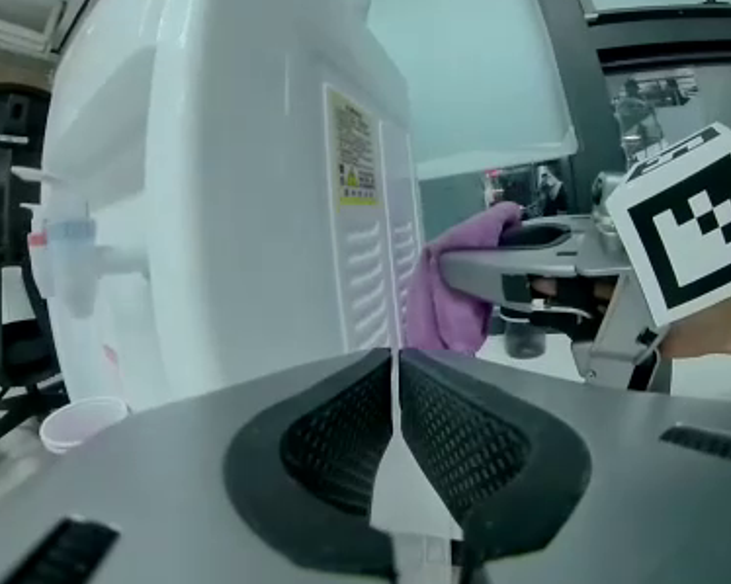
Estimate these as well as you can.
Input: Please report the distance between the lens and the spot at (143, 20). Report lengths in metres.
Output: 0.076 metres.
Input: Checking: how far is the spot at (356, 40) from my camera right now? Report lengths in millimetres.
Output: 170 millimetres.
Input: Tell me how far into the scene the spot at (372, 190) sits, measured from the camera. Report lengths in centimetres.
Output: 20.0 centimetres.
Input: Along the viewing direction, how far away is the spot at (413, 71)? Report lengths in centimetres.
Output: 63.0 centimetres.
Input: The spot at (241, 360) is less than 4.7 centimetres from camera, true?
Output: No.
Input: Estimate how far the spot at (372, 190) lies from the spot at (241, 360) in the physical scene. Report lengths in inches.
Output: 5.7 inches.
